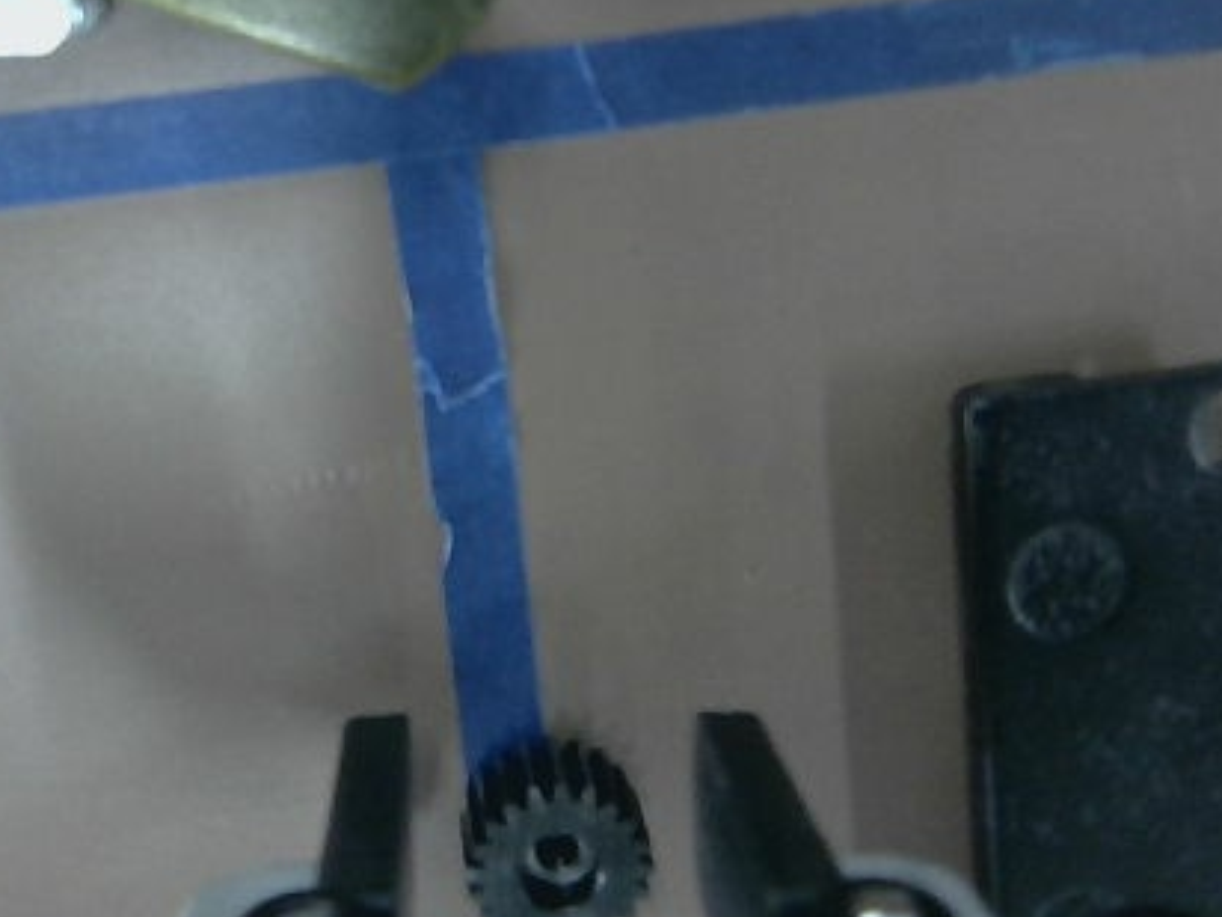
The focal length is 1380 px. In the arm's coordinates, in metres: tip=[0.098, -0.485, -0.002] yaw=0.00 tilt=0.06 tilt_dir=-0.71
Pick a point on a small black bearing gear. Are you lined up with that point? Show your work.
Small black bearing gear: at (553, 859)
Going straight down, the gripper lands at: (550, 798)
Offset right in the picture ≈ -0.001 m
Offset up in the picture ≈ -0.005 m
Picture right, in the arm's axes = (cos(yaw), sin(yaw)) = (cos(0.00), sin(0.00)) = (1.000, 0.000)
Picture up, in the arm's axes = (-sin(yaw), cos(yaw)) = (0.000, 1.000)
Move = offset right · picture right + offset up · picture up = -0.001 · (1.000, 0.000) + (-0.005) · (0.000, 1.000) = (-0.001, -0.005) m
Target = tip + move = (0.098, -0.485) + (-0.001, -0.005) = (0.097, -0.490) m
Distance to move = √((-0.001)² + (-0.005)²) = 0.005 m
Lined up (within 0.02 m)? 0.005 < 0.02, so yes
